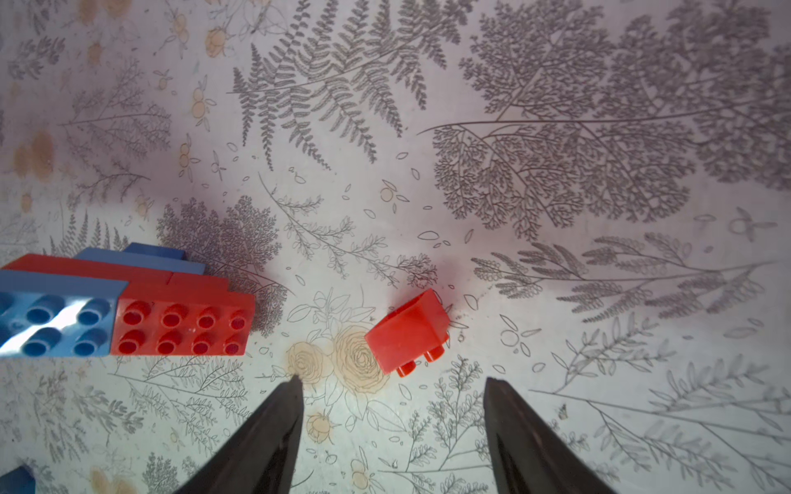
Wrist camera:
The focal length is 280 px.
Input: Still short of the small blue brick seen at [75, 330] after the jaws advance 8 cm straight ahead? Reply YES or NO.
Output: NO
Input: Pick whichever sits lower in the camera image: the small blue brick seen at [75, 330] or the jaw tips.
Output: the jaw tips
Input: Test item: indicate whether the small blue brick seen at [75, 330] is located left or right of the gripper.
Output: left
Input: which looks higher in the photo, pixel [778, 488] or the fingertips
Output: the fingertips
